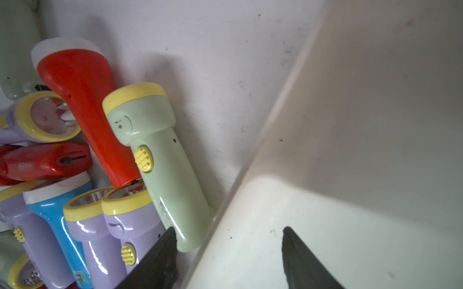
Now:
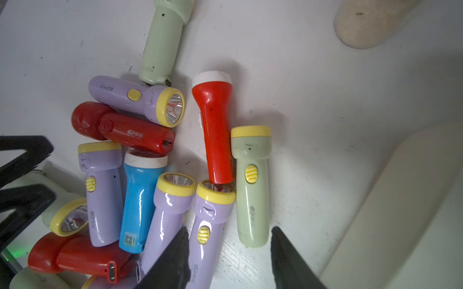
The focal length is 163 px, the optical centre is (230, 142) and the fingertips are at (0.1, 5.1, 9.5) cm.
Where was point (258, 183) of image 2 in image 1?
[158, 167]
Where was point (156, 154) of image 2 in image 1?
[61, 179]
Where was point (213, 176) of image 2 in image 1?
[113, 180]
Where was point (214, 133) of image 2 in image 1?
[91, 124]
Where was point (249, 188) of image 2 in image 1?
[149, 179]
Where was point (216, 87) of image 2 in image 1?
[53, 63]
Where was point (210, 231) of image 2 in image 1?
[134, 247]
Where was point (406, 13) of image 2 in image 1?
out of view
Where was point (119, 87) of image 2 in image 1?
out of view
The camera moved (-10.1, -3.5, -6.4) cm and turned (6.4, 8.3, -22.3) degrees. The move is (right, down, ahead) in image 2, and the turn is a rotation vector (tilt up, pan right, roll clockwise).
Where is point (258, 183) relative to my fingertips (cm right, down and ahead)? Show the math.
Same point in image 1: (158, 167)
Lens distortion: small
Without the rotation = (158, 167) rotated by (-6.4, -8.3, 22.3) degrees = (118, 151)
Disparity in x = 118 - 258 = -140 px
Pixels from centre = 118 - 230 = -112 px
Depth = (focal length * move right - pixels from centre * move ahead) / disparity = (163 * (-10.1) - (-112) * (-6.4)) / (-140) = (-1646.3 - 716.8) / (-140) = -2363.1 / (-140) = 16.9 cm
Right of the camera ~ 3.0 cm
Down from the camera ~ 3.9 cm
From the fingertips = (right, down, depth) - fingertips = (3.0, 3.9, 16.9) - (0.1, 5.1, 9.5) = (2.9, -1.2, 7.4) cm
Between the fingers? no
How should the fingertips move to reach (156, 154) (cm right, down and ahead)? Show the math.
Same point in image 1: (61, 179)
Lens distortion: small
Without the rotation = (61, 179) rotated by (-6.4, -8.3, 22.3) degrees = (-5, 120)
Disparity in x = -5 - 156 = -161 px
Pixels from centre = -5 - 230 = -235 px
Depth = (focal length * move right - pixels from centre * move ahead) / disparity = (163 * (-10.1) - (-235) * (-6.4)) / (-161) = (-1646.3 - 1504) / (-161) = -3150.3 / (-161) = 19.6 cm
Right of the camera = (x - centre x) * depth / focal length = (156 - 230) * 19.6 / 163 = -8.9 cm
Down from the camera = (y - centre y) * depth / focal length = (154 - 142) * 19.6 / 163 = 1.4 cm
From the fingertips = (right, down, depth) - fingertips = (-8.9, 1.4, 19.6) - (0.1, 5.1, 9.5) = (-9.0, -3.7, 10.1) cm
Between the fingers? no
